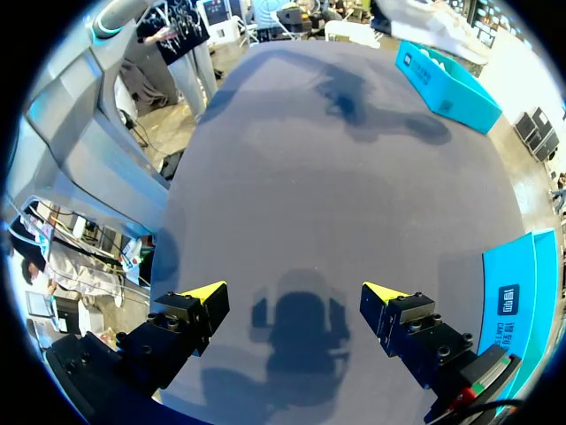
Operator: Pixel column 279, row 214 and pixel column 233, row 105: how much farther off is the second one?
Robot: About 0.112 m.
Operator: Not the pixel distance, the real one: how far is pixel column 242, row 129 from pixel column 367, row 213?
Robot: About 0.301 m.
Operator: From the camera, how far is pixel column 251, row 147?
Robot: About 0.335 m.
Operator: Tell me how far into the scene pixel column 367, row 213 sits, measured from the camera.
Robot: About 0.274 m.
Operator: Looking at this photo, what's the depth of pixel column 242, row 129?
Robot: About 0.356 m.
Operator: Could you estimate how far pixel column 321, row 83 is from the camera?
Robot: About 0.411 m.
